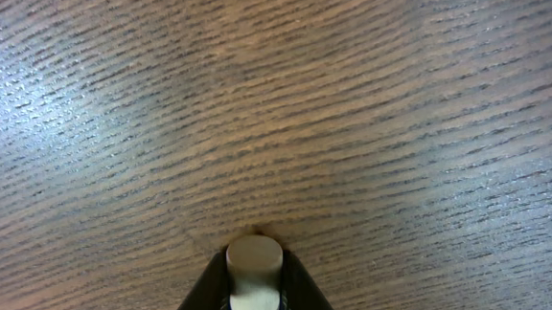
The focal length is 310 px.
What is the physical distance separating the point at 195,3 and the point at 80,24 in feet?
0.098

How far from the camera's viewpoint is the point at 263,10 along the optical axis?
2.91 inches

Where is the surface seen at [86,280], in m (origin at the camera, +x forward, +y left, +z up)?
(0.100, 0.063, -0.042)

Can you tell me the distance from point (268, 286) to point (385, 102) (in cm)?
5.7

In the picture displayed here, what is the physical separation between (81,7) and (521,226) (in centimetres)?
13.4

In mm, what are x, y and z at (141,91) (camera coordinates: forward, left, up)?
(80, 36, 17)

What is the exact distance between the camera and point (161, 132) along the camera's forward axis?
8.4 centimetres

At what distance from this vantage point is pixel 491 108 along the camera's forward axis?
0.269ft

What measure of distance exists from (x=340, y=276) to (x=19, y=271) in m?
0.106

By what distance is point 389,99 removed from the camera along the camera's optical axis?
0.081 meters

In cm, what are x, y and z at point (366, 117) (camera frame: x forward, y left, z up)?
(8.2, -2.4, 1.0)

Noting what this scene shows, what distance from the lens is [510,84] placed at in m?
0.080

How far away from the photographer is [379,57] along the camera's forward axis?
7.8 cm

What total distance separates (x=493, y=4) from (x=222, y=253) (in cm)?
9.3

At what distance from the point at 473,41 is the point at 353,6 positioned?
0.031m

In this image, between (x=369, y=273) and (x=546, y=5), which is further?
(x=369, y=273)

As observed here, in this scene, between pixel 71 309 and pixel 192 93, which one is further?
pixel 71 309

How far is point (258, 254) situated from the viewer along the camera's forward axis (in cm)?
8.6

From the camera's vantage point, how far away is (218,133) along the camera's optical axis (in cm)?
8.4

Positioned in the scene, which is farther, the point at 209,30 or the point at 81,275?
the point at 81,275

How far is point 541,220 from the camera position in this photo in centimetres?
9.2
